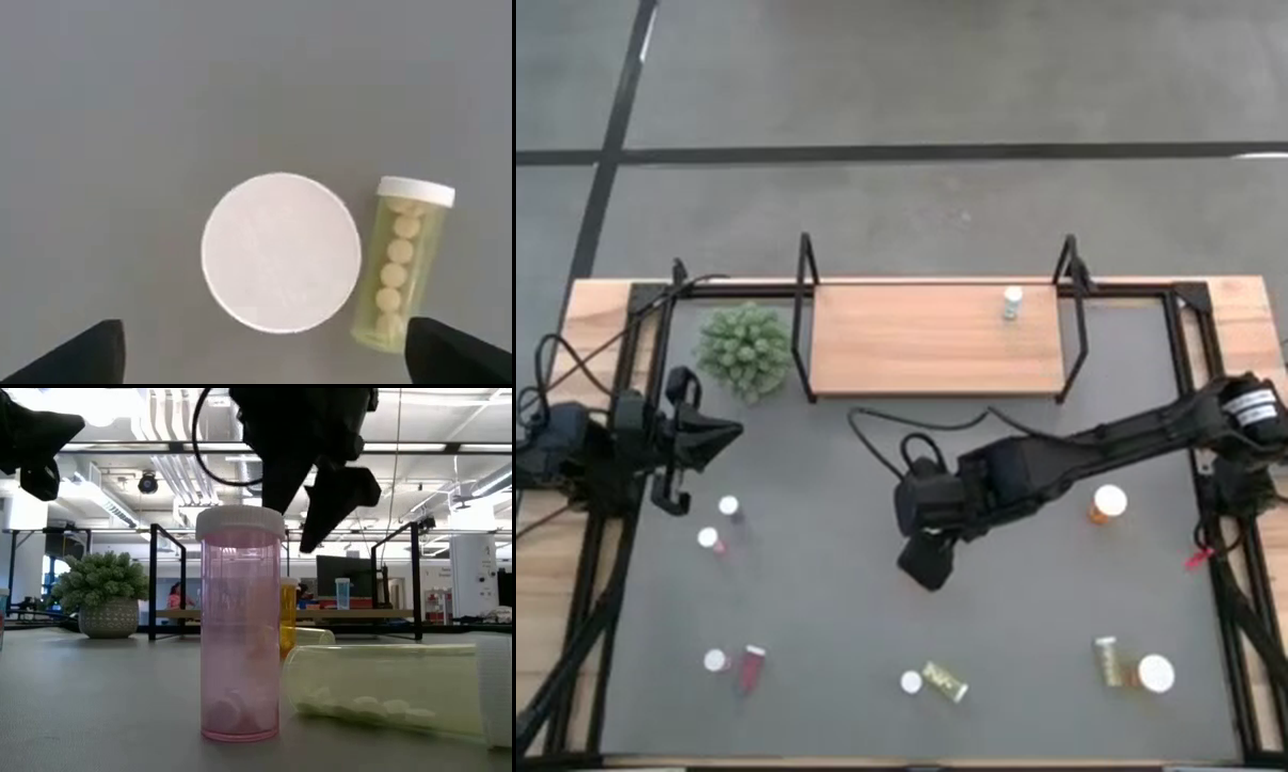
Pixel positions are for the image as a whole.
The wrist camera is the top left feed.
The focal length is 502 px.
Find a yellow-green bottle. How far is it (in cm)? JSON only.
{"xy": [405, 264], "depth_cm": 19.0}
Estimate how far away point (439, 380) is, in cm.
9.6
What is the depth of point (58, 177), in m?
0.214
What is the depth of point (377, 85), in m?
0.195
